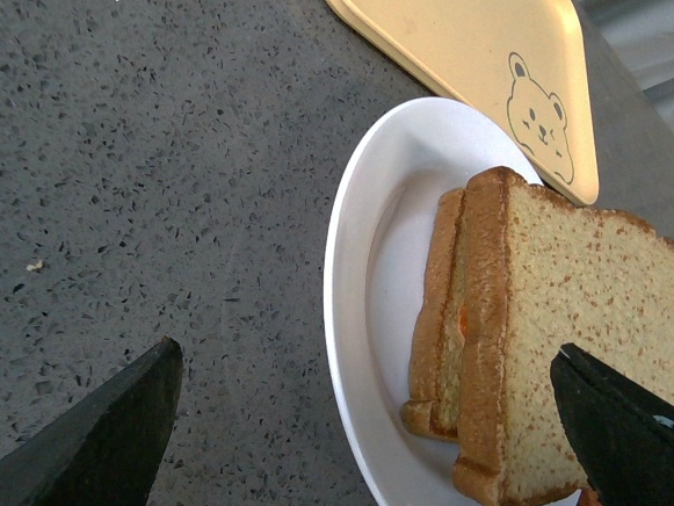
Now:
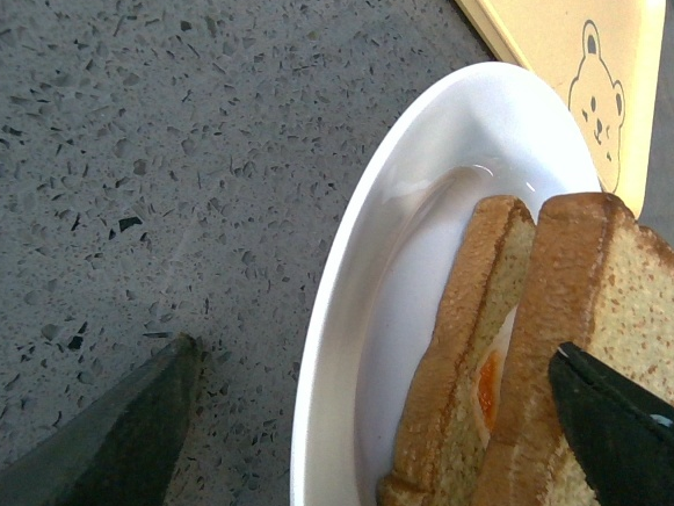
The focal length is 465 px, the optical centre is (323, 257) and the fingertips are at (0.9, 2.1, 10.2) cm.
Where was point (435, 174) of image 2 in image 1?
[394, 181]
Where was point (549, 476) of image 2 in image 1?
[500, 352]
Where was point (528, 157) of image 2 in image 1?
[466, 158]
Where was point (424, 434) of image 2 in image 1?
[426, 363]
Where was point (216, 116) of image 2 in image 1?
[246, 162]
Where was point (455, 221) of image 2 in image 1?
[423, 213]
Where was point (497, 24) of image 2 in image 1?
[426, 71]
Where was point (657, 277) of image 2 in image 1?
[554, 216]
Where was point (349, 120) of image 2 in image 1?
[332, 153]
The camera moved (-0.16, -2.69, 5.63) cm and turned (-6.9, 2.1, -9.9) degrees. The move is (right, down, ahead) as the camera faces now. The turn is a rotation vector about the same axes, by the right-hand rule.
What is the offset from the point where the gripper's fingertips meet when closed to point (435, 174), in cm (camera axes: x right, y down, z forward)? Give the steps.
In image 1: (394, 181)
Lens distortion: small
With the camera's turn undone = (394, 181) rotated by (6.9, -2.1, 9.9) degrees = (395, 135)
Disparity in x = 395 - 435 = -40 px
Pixels from centre = 395 - 323 = 72 px
Depth = (focal length * move right - pixels from centre * move ahead) / disparity = (465 * (-0.16) - 72 * 5.63) / (-40) = (-74.4 - 405.36) / (-40) = -479.76 / (-40) = 12.0 cm
Right of the camera = (x - centre x) * depth / focal length = (435 - 323) * 12.0 / 465 = 2.9 cm
Down from the camera = (y - centre y) * depth / focal length = (174 - 257) * 12.0 / 465 = -2.1 cm
From the fingertips = (right, down, depth) - fingertips = (2.9, -2.1, 12.0) - (0.9, 2.1, 10.2) = (2.0, -4.2, 1.8) cm
Would closing now pinch that exact spot? no
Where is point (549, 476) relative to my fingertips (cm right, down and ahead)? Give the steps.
In image 1: (500, 352)
Lens distortion: small
With the camera's turn undone = (500, 352) rotated by (6.9, -2.1, 9.9) degrees = (464, 321)
Disparity in y = 321 - 476 = -155 px
Pixels from centre = 321 - 257 = 64 px
Depth = (focal length * move down - pixels from centre * move ahead) / disparity = (465 * (-2.69) - 64 * 5.63) / (-155) = (-1250.85 - 360.32) / (-155) = -1611.17 / (-155) = 10.4 cm
Right of the camera = (x - centre x) * depth / focal length = (549 - 323) * 10.4 / 465 = 5.1 cm
Down from the camera = (y - centre y) * depth / focal length = (476 - 257) * 10.4 / 465 = 4.9 cm
From the fingertips = (right, down, depth) - fingertips = (5.1, 4.9, 10.4) - (0.9, 2.1, 10.2) = (4.2, 2.8, 0.2) cm
Would closing now pinch that exact spot? no
